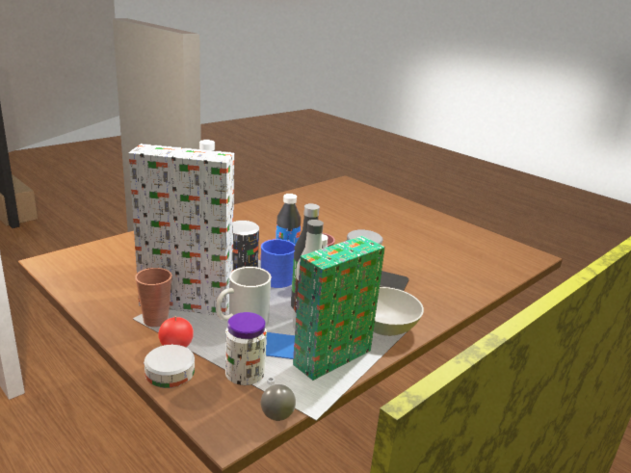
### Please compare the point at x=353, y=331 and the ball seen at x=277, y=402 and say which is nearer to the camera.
ball seen at x=277, y=402

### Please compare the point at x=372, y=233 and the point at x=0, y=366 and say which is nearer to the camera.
point at x=372, y=233

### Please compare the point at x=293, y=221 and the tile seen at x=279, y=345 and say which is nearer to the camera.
tile seen at x=279, y=345

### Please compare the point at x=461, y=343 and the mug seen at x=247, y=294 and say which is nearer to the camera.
mug seen at x=247, y=294

